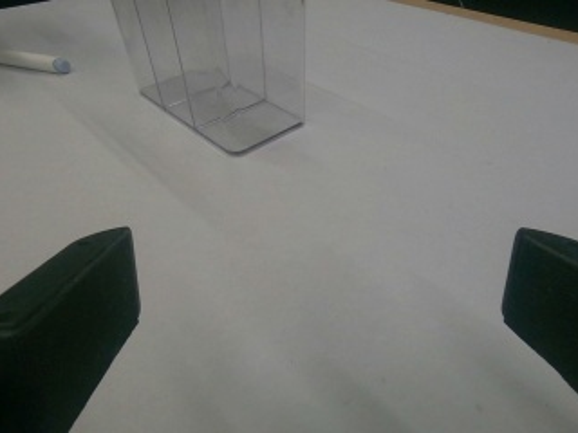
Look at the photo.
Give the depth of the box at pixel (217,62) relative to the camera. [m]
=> ~0.212 m
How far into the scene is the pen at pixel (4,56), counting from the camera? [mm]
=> ~332 mm
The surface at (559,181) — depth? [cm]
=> ~21.0 cm
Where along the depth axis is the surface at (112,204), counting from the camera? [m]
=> ~0.200 m
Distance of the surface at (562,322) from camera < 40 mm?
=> no
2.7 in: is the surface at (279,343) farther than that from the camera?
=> yes
